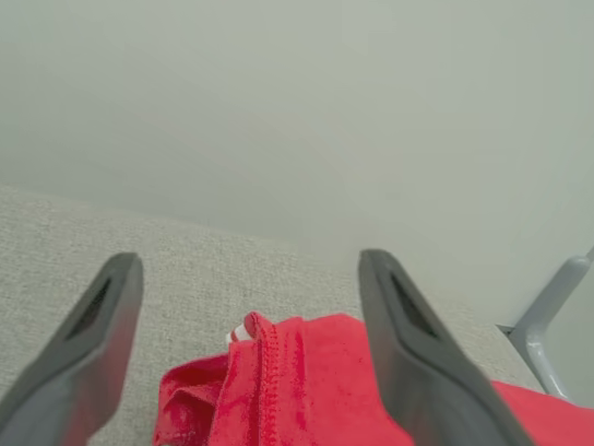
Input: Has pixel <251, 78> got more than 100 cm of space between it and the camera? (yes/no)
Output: no
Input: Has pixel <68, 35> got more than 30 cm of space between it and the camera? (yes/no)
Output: yes
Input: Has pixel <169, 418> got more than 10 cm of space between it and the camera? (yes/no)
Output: yes
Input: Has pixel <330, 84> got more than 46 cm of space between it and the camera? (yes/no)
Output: yes
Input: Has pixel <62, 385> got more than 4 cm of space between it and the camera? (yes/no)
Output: yes
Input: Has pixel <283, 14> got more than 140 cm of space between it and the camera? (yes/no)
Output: no
